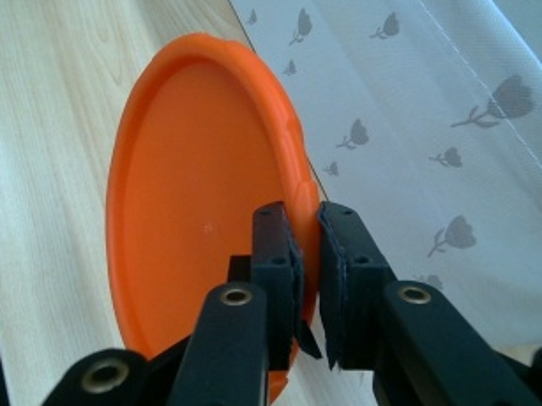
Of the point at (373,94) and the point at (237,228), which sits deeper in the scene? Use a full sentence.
Comparing the point at (373,94) with the point at (237,228), the object at greater depth is the point at (373,94).
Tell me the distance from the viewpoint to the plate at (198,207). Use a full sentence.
The distance from the camera to the plate at (198,207) is 7.5 inches.
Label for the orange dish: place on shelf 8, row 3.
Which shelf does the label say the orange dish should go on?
Shelf 8
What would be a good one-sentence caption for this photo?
A black robot gripper holds the rim of an orange plate above a wooden surface and a flower-patterned cloth.
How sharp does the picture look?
Slightly soft and grainy
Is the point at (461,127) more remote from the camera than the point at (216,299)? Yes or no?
Yes.
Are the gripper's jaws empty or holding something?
Holding something
